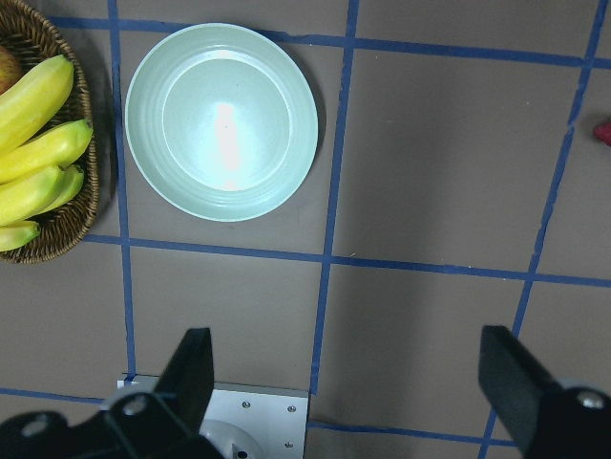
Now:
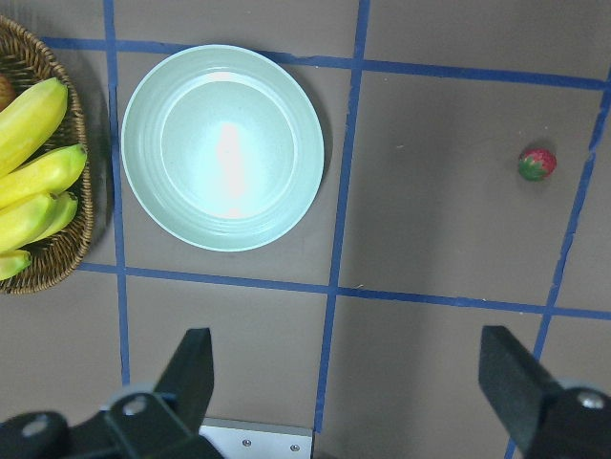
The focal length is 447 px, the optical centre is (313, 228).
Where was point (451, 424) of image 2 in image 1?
[438, 385]
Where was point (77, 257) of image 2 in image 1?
[84, 228]
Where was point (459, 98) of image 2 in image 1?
[446, 74]
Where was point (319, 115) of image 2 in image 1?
[313, 91]
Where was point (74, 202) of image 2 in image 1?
[81, 175]
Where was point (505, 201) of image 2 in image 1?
[489, 173]
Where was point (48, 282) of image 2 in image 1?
[56, 252]
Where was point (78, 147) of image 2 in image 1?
[84, 122]
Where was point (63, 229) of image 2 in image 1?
[69, 202]
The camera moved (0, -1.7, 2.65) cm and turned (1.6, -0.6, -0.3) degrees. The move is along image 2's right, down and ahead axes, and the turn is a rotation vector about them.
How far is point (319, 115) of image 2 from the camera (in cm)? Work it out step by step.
In image 1: (313, 91)
Lens distortion: small
With the camera's turn undone = (313, 91) rotated by (-1.6, 0.6, 0.3) degrees = (318, 105)
Disparity in y = 105 - 115 = -10 px
Pixels from centre = 105 - 228 = -123 px
Depth = (focal length * move down - pixels from centre * move ahead) / disparity = (447 * (-1.7) - (-123) * 2.65) / (-10) = (-759.9 - (-325.95)) / (-10) = -433.95 / (-10) = 43.4 cm
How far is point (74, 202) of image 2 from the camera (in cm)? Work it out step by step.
In image 1: (81, 175)
Lens distortion: small
With the camera's turn undone = (81, 175) rotated by (-1.6, 0.6, 0.3) degrees = (88, 187)
Disparity in y = 187 - 202 = -15 px
Pixels from centre = 187 - 228 = -41 px
Depth = (focal length * move down - pixels from centre * move ahead) / disparity = (447 * (-1.7) - (-41) * 2.65) / (-15) = (-759.9 - (-108.65)) / (-15) = -651.25 / (-15) = 43.4 cm
